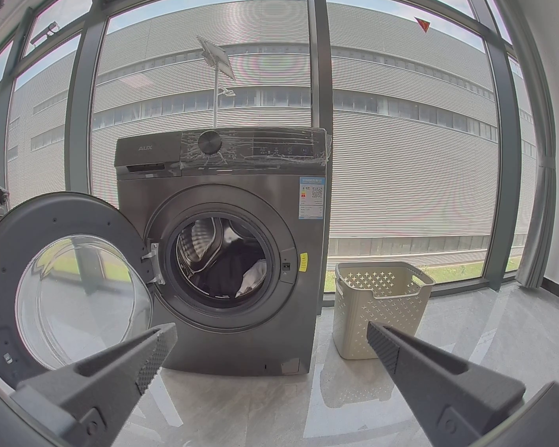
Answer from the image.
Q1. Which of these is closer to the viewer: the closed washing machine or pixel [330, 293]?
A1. I can't tell, because I don't see any closed washing machine.

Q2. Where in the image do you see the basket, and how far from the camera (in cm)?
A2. [379, 308], 67cm

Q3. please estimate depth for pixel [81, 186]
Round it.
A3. around 97cm

